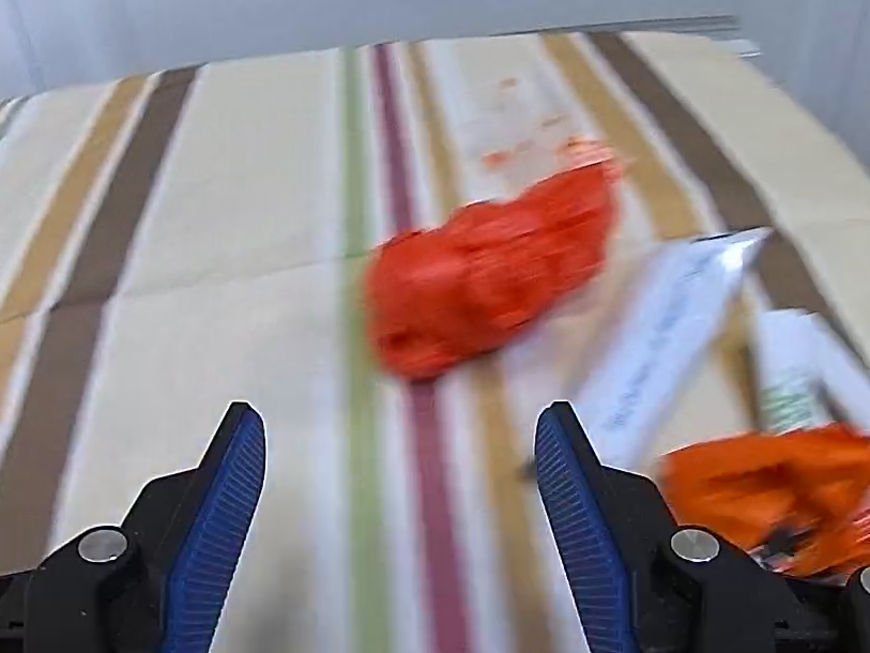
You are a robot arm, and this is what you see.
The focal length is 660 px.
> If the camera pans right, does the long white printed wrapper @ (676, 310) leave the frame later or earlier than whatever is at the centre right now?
later
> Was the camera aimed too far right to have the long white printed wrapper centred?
no
